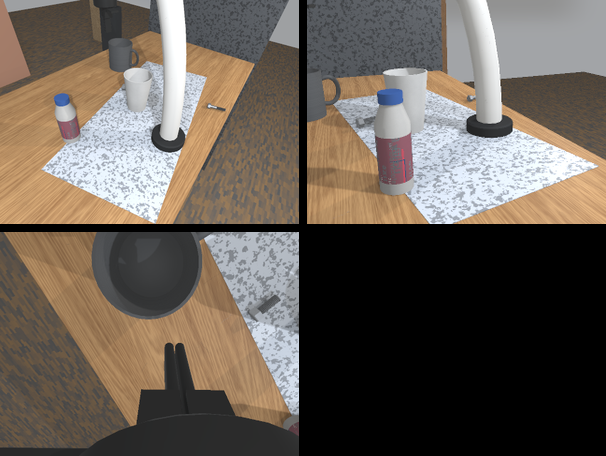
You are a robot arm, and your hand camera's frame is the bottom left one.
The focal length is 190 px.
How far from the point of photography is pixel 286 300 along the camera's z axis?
25.7 cm

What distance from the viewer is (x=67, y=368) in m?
1.428

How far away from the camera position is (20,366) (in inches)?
56.61

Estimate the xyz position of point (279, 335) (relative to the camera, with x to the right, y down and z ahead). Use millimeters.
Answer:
(204, -13, 278)

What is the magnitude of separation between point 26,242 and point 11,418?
189.5 centimetres

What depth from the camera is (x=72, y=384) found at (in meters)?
1.488

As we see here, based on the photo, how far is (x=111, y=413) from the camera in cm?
159.6

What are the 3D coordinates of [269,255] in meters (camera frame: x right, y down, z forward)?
(0.158, -0.117, 0.234)

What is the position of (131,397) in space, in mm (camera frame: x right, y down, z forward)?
(-32, 98, 339)

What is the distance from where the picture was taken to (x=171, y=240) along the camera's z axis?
9.02 inches

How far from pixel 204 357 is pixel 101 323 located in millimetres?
170

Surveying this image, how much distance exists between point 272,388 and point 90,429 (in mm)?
1685

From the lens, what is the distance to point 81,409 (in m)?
1.593

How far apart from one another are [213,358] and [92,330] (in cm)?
19.6

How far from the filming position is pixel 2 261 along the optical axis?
1.140 metres

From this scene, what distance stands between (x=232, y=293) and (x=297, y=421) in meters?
0.277

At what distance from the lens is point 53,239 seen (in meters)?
0.240
